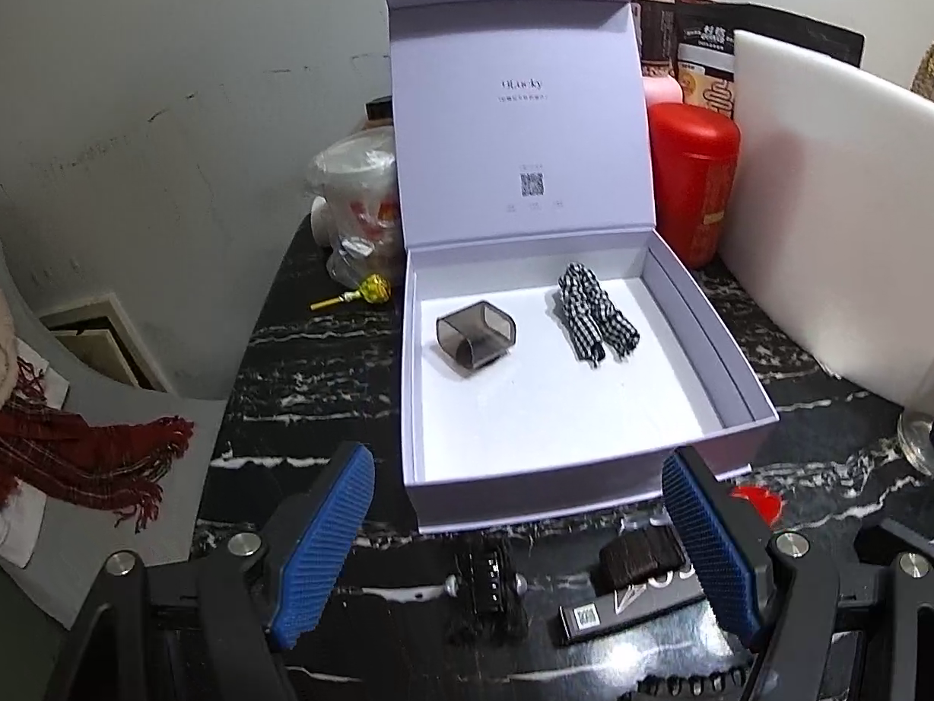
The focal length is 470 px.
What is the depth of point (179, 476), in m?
0.566
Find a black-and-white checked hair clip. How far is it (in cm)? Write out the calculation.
Position in the image: (596, 322)
Edges: (558, 279), (619, 359)
Apparent size = √((619 − 558)² + (359 − 279)²) = 101 px
Physical size ≈ 8.5 cm
Depth = focal length × physical size / apparent size = 470 × 8.5 / 101 = 39.6 cm
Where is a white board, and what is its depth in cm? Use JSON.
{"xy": [881, 237], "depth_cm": 27.0}
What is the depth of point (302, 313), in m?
0.419
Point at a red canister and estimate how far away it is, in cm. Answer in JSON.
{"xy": [695, 183], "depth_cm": 38.7}
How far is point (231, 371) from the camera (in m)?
0.769
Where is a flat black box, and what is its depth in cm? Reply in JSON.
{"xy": [630, 606], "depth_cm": 20.2}
